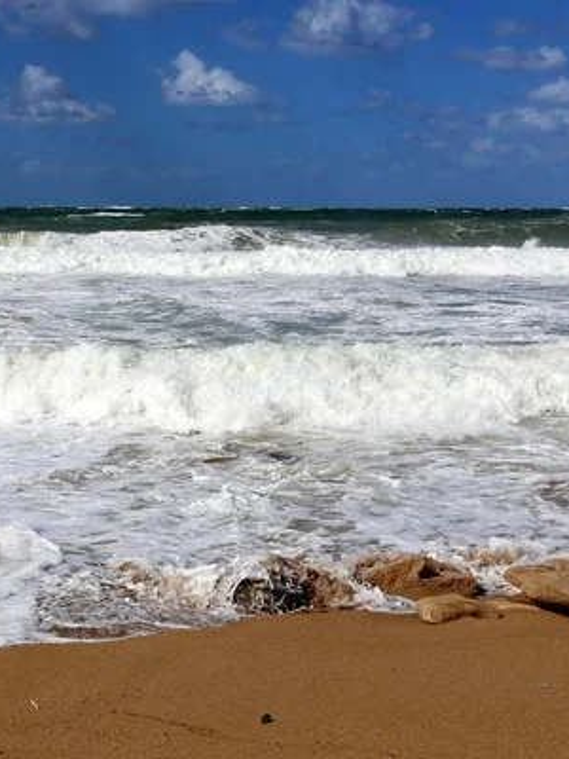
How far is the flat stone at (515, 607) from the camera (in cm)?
428.1
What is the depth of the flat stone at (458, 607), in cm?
419.5
